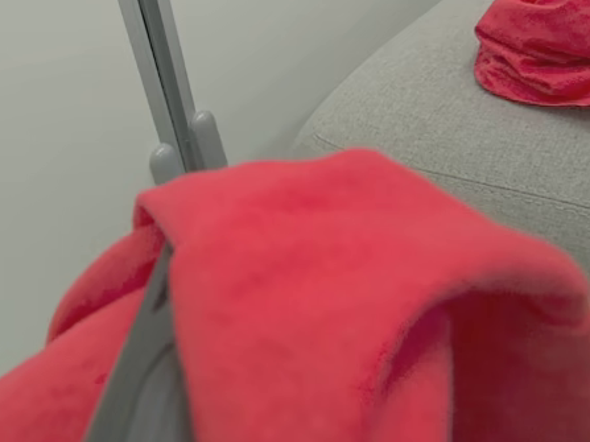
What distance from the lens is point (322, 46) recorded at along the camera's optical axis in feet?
3.235

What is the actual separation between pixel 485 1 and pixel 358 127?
0.721ft

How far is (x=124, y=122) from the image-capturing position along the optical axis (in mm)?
700

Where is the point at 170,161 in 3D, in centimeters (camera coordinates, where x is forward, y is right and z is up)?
(76.7, -15.0, 7.2)

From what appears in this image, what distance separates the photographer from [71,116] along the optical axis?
2.105 ft

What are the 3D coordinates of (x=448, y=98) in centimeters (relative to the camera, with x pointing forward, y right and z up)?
(50.2, 11.7, 9.5)

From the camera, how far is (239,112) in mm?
863

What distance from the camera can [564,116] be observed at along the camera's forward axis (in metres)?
0.449

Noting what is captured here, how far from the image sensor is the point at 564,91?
44.6 centimetres

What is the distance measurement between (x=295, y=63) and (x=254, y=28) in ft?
0.359

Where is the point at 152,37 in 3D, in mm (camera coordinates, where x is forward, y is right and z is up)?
(706, -161, 207)

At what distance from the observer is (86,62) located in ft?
2.092

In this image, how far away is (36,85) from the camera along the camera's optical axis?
1.963 feet

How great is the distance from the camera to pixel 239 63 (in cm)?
83.6

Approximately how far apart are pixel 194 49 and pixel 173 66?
4.0 cm
